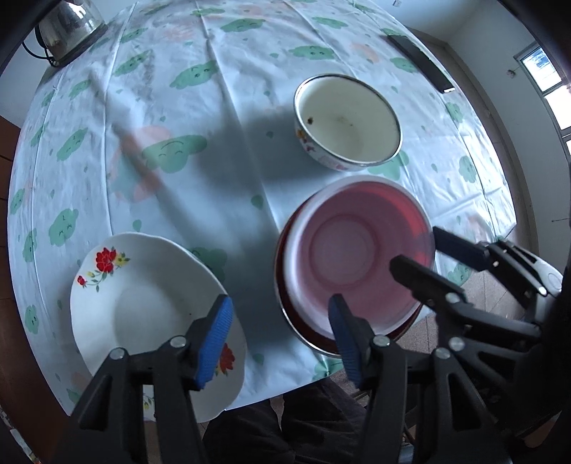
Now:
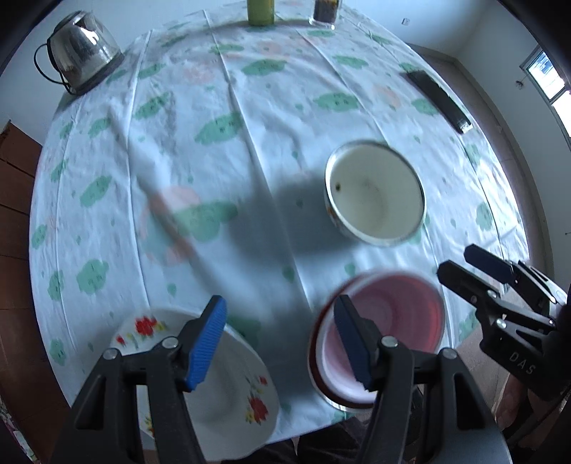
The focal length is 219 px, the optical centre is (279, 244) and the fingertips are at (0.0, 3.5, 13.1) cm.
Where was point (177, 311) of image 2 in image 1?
[136, 237]
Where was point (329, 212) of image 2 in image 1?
[299, 136]
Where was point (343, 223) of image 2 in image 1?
[312, 144]
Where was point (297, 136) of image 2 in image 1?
[270, 78]
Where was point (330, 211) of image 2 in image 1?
[300, 135]
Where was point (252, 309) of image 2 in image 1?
[218, 239]
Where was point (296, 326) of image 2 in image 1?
[265, 257]
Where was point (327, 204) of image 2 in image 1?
[296, 128]
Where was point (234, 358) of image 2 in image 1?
[195, 289]
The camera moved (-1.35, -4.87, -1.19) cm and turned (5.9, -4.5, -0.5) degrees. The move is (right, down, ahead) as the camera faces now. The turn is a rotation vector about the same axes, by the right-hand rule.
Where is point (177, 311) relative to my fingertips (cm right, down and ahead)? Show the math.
Match in image 1: (136, 237)
Lens distortion: too large to triangulate
Depth ≈ 16.5 cm
Right of the camera ≈ -8.7 cm
Down from the camera ≈ 5.7 cm
From the fingertips = (right, down, depth) - fingertips = (-8.7, 5.7, 16.5) - (0.0, 3.5, 13.1) = (-8.7, 2.2, 3.4) cm
Between the fingers? no
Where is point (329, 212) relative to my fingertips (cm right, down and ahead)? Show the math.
Match in image 1: (299, 136)
Lens distortion: too large to triangulate
Depth ≈ 20.0 cm
Right of the camera = (x - centre x) · depth / focal length = (329 - 279) · 20.0 / 219 = 4.6 cm
Down from the camera = (y - centre y) · depth / focal length = (212 - 244) · 20.0 / 219 = -2.9 cm
From the fingertips = (right, down, depth) - fingertips = (4.6, -2.9, 20.0) - (0.0, 3.5, 13.1) = (4.6, -6.4, 6.9) cm
Between the fingers? no
